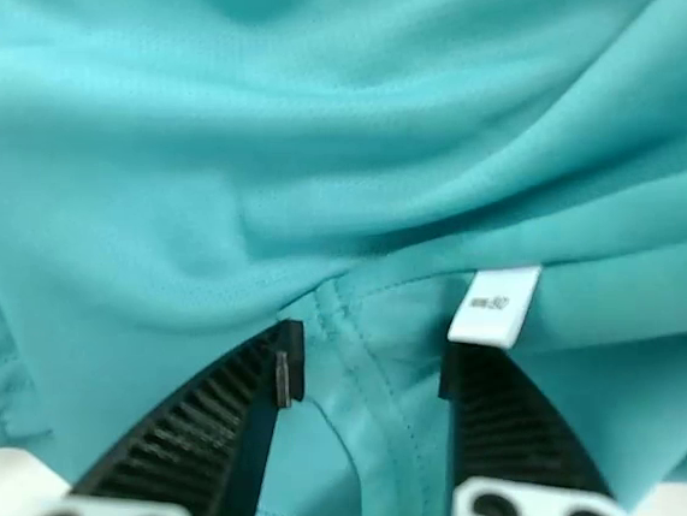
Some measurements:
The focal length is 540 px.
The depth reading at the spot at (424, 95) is 11.8 cm.
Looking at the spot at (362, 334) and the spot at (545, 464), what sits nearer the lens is the spot at (545, 464).
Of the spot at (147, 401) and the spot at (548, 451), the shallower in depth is the spot at (548, 451).
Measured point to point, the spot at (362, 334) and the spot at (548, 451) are 5.3 cm apart.
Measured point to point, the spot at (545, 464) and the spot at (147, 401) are 10.2 cm apart.
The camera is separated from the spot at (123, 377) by 14.0 cm.
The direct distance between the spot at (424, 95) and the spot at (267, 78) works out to 3.5 cm.
